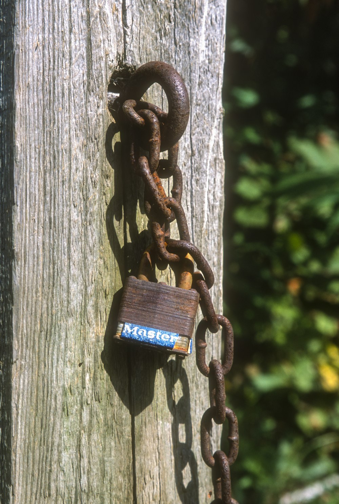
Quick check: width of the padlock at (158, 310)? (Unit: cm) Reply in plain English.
The real width of the padlock at (158, 310) is roughly 4.2 cm.
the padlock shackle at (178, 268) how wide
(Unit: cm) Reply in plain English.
The physical width of the padlock shackle at (178, 268) comes out to 3.0 cm.
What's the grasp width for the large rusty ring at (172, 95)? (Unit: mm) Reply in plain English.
The large rusty ring at (172, 95) measures 43 mm across.
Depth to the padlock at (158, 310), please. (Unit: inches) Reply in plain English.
The camera is separated from the padlock at (158, 310) by 13.7 in.
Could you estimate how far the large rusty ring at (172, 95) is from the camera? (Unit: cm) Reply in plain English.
The z-distance from the camera to the large rusty ring at (172, 95) is 34.6 cm.
